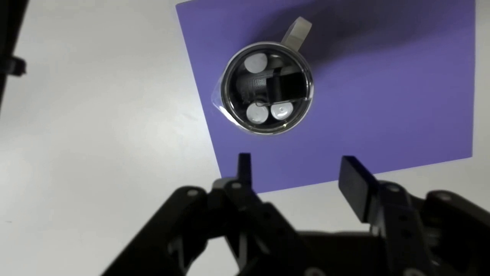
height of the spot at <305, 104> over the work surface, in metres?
approximately 0.097 metres

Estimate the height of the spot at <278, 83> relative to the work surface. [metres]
approximately 0.093 metres

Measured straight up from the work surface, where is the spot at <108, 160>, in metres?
approximately 0.000 metres

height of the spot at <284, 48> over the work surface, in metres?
approximately 0.096 metres

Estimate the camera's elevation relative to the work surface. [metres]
approximately 0.356 metres

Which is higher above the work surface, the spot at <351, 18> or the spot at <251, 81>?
the spot at <251, 81>

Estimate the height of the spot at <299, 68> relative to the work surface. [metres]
approximately 0.096 metres

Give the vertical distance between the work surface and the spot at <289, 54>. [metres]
approximately 0.095 metres

